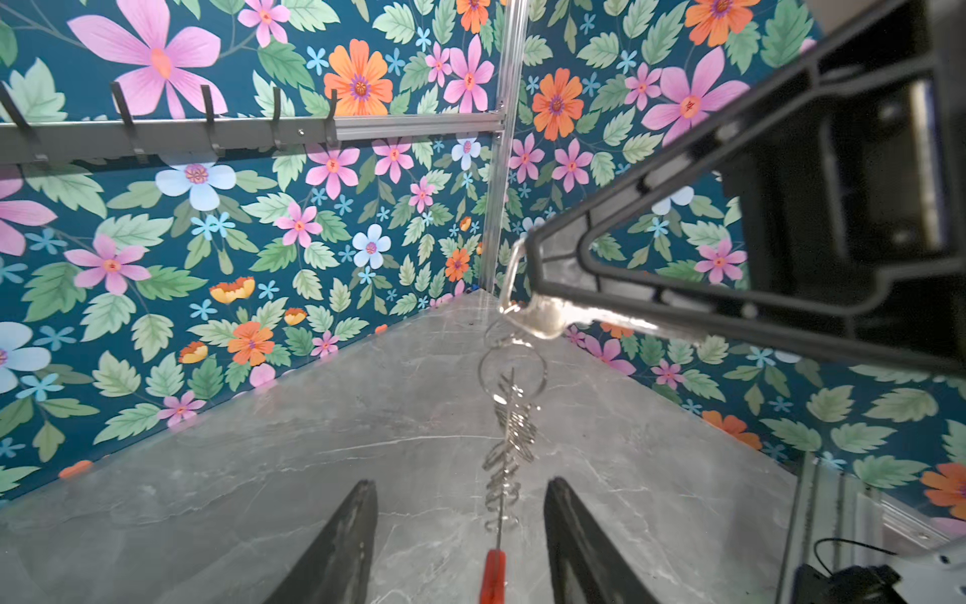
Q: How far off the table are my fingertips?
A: 37.3 cm.
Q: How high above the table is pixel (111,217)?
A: 30.5 cm.
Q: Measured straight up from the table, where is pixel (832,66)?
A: 47.2 cm.
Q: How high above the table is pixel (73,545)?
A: 0.0 cm.
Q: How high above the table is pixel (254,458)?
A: 0.0 cm.
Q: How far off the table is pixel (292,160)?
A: 34.7 cm.
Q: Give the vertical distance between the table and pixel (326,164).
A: 33.7 cm.
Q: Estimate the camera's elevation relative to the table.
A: 46.7 cm.
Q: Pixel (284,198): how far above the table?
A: 29.5 cm.
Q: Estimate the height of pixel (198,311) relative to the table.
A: 15.6 cm.
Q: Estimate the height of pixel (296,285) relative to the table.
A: 15.0 cm.
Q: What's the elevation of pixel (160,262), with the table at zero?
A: 23.9 cm.
